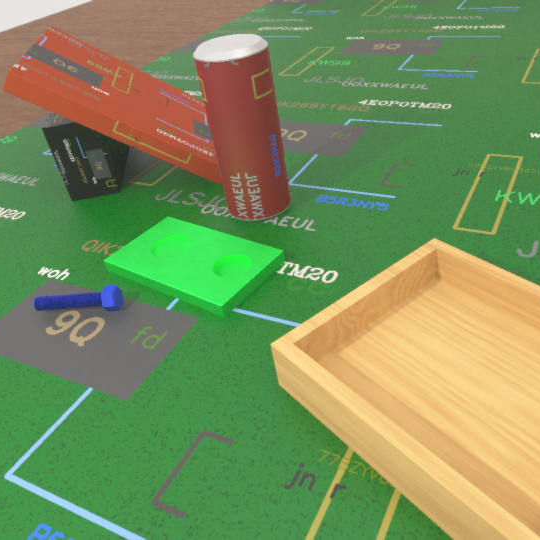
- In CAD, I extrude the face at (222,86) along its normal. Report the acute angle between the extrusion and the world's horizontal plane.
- 0°
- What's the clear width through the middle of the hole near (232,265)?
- 2.7 centimetres
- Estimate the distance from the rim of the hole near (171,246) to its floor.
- 0.3 centimetres
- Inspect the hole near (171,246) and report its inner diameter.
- 3.1 centimetres
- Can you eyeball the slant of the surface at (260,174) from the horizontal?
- 90°
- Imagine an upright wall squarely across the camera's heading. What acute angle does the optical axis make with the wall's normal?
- 36°
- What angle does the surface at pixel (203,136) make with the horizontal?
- 38°
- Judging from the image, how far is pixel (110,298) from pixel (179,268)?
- 5.1 centimetres
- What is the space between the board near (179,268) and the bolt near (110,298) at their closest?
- 1.7 centimetres
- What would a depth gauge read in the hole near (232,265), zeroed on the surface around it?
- 0.5 centimetres
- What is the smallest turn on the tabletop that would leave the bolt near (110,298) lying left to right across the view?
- 4°
